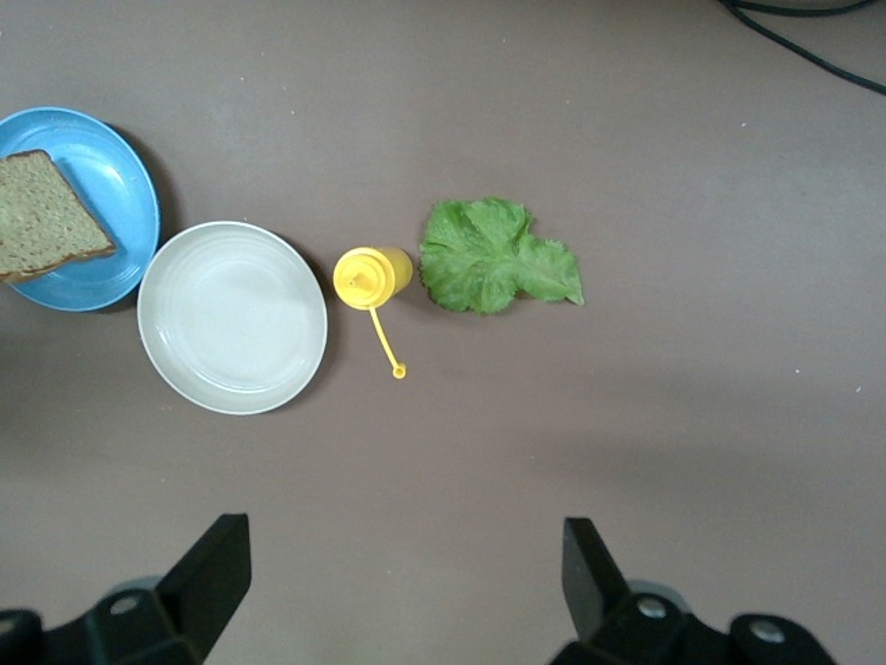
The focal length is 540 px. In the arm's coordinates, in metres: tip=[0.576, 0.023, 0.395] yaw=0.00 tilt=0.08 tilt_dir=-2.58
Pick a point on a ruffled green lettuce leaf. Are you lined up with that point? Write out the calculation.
Ruffled green lettuce leaf: at (497, 255)
Spot straight below the gripper: (457, 332)
Offset right in the image: about 0.040 m
Offset up in the image: about 0.078 m
Image right, in the arm's axes = (cos(yaw), sin(yaw)) = (cos(0.00), sin(0.00)) = (1.000, 0.000)
Image up, in the arm's axes = (-sin(yaw), cos(yaw)) = (0.000, 1.000)
Move = offset right * image right + offset up * image up = 0.040 * (1.000, 0.000) + 0.078 * (0.000, 1.000) = (0.040, 0.078) m
New position = tip + move = (0.576, 0.023) + (0.040, 0.078) = (0.616, 0.101) m
Distance to move = sqrt(0.040^2 + 0.078^2) = 0.088 m
Lined up (within 0.02 m)? 0.088 >= 0.02, so no
